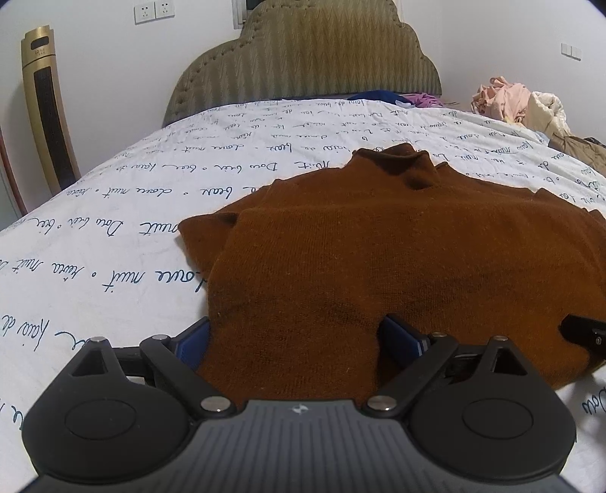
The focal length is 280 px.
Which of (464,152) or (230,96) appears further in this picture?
(230,96)

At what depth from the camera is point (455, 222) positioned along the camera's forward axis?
0.590 ft

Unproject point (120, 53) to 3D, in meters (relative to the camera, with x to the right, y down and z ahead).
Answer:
(-0.709, -0.784, 0.746)

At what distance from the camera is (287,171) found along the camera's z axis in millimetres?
320

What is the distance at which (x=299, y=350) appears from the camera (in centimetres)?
12.7

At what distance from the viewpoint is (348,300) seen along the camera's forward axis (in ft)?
0.465

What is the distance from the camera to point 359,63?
1.367m

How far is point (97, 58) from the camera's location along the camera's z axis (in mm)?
695

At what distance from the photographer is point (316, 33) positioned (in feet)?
3.719

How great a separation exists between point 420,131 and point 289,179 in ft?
1.245

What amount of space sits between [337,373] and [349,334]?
0.021m

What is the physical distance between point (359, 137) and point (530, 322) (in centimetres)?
38.7

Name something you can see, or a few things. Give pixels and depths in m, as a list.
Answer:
- headboard (303, 65): 1.198 m
- bed (114, 235): 0.220 m
- brown sweater (379, 247): 0.166 m

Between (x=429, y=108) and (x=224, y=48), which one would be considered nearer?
(x=429, y=108)

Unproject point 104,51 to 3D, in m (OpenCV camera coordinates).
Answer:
(-0.765, -0.786, 0.698)

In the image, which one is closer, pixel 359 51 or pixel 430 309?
pixel 430 309

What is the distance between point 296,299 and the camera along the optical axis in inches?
5.58

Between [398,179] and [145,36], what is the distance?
1.179 m
